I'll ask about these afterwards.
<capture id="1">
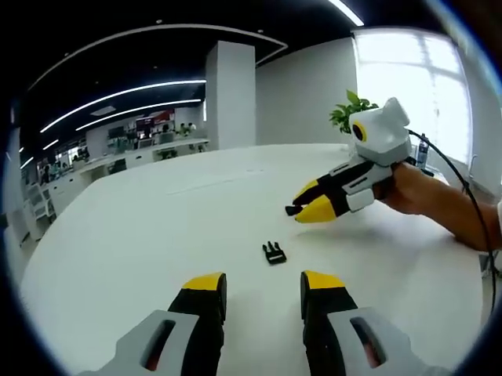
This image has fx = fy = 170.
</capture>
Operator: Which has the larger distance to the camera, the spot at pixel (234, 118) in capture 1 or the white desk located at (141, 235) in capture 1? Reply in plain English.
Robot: The more distant is the spot at pixel (234, 118) in capture 1.
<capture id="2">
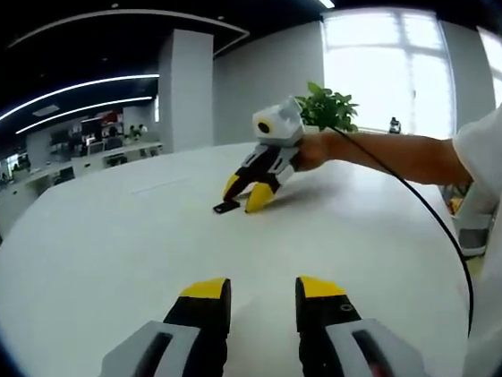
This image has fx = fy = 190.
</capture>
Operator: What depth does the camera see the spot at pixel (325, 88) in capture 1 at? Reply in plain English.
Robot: Maybe 7.1 feet.
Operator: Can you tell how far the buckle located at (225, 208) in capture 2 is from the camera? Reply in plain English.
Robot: I'd say 0.9 feet.
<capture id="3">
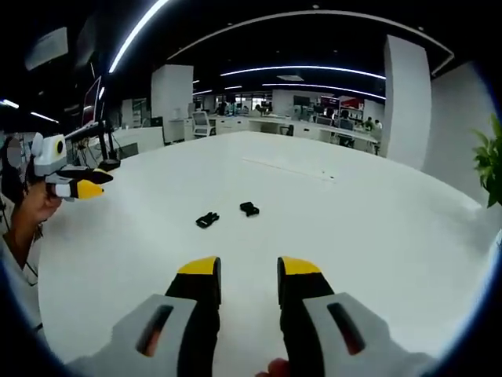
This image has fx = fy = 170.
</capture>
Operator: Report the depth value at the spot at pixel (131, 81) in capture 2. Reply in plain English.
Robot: That's 11.8 feet.
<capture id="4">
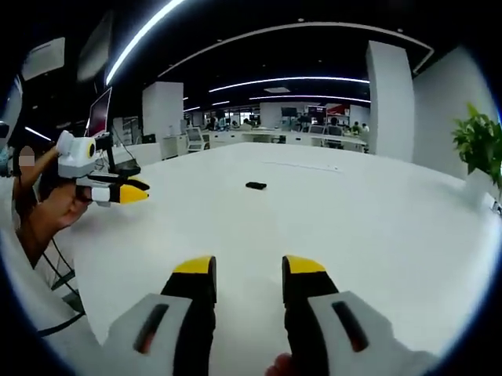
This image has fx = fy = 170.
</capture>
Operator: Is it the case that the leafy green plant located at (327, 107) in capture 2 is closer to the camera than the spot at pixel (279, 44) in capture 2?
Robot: yes
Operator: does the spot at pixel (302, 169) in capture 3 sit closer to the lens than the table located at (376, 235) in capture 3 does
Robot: no
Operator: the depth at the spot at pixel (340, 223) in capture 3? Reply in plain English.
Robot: 0.7 feet from the camera.
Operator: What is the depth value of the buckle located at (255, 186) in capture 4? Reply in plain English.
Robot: 1.1 feet or so.
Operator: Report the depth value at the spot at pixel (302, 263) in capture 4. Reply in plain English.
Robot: Depth: 0.3 feet.
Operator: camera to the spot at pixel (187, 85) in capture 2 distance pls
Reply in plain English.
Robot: I'd say 7.9 feet.
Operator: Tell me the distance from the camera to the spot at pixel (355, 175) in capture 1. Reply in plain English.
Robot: 0.6 feet or so.
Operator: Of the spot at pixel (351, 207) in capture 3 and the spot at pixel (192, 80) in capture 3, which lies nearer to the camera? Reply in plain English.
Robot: Should be the spot at pixel (351, 207) in capture 3.
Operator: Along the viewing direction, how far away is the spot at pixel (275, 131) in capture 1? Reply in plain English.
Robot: The camera is 11.5 feet from the spot at pixel (275, 131) in capture 1.
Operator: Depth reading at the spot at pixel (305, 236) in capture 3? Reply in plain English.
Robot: About 0.6 feet from the camera.
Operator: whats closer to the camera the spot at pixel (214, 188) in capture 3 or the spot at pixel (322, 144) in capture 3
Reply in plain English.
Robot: The spot at pixel (214, 188) in capture 3.
